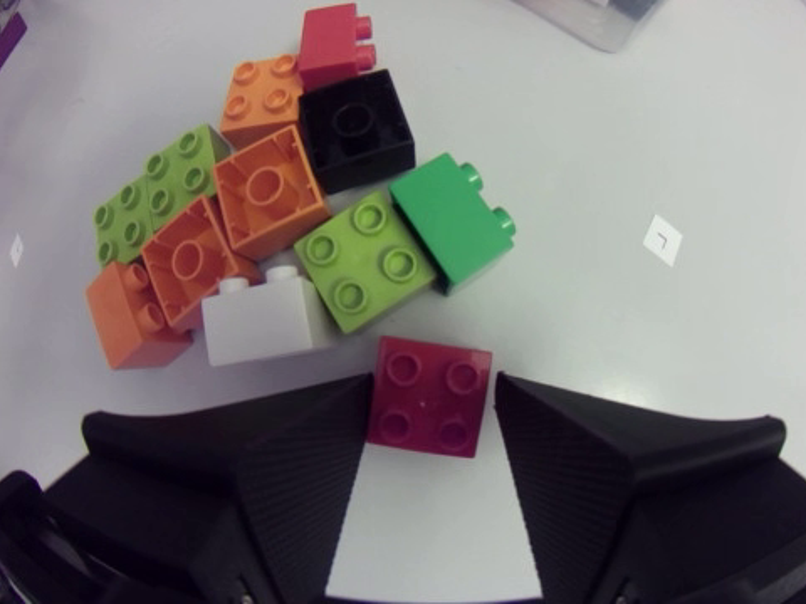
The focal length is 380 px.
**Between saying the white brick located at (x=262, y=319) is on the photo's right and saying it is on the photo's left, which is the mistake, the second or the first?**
The first.

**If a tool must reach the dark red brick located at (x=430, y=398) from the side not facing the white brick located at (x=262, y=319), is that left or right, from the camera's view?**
Right.

